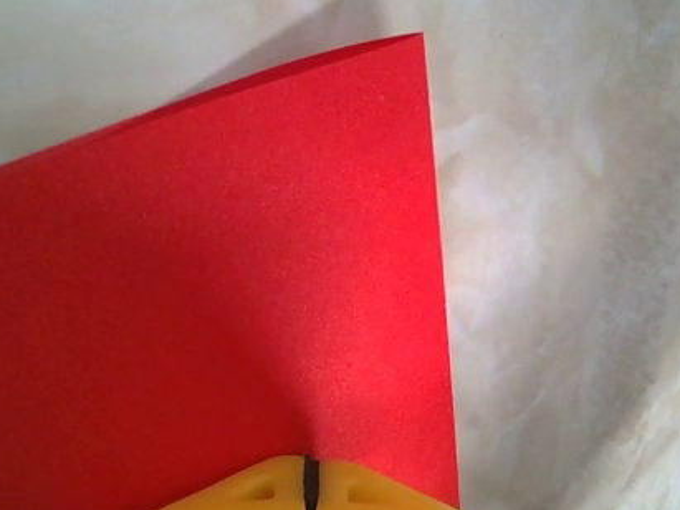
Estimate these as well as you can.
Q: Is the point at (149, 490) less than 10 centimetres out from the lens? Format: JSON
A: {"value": true}
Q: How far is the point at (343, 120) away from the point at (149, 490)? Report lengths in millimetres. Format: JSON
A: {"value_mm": 51}
